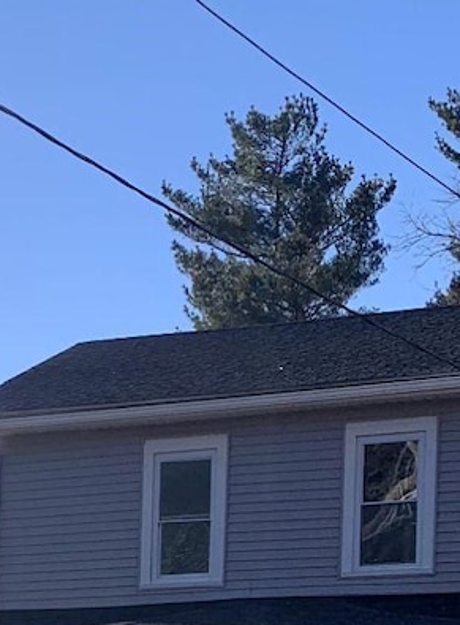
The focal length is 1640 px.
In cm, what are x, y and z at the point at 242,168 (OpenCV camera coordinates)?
(33, -377, 4358)

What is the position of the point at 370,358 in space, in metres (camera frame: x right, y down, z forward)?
(1.53, 0.50, 17.84)

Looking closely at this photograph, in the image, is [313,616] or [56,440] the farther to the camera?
[56,440]

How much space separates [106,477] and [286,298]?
2243cm

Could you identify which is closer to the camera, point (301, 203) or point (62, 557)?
point (62, 557)

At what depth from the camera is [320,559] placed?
1688 centimetres

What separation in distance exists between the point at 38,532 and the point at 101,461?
1.13 m

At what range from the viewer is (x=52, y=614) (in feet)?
58.8

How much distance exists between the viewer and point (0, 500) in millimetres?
18716

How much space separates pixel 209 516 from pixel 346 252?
1008 inches

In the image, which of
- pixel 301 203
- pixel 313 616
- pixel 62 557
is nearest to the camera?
pixel 313 616

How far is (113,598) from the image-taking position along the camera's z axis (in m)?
17.8

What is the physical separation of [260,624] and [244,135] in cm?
2960

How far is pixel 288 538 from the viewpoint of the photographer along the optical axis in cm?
1709

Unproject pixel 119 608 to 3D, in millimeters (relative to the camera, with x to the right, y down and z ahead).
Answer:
(-1210, 3220, 17660)

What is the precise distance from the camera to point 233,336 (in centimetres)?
2049

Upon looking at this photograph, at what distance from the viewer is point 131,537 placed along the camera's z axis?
17.9 m

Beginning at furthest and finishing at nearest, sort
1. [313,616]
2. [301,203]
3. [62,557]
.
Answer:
[301,203]
[62,557]
[313,616]

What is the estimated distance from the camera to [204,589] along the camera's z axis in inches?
683

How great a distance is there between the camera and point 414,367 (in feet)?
55.9

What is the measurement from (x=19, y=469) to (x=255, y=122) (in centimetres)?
2630

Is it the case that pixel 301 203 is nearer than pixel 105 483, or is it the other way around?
pixel 105 483

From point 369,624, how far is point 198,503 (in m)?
3.41
